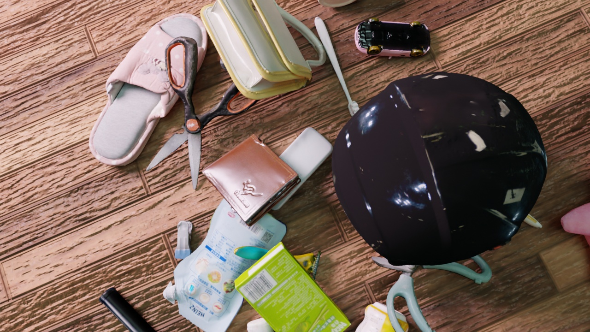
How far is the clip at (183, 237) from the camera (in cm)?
63.6
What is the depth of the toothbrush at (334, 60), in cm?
67.1
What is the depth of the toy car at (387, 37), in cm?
66.6
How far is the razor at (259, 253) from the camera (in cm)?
60.1
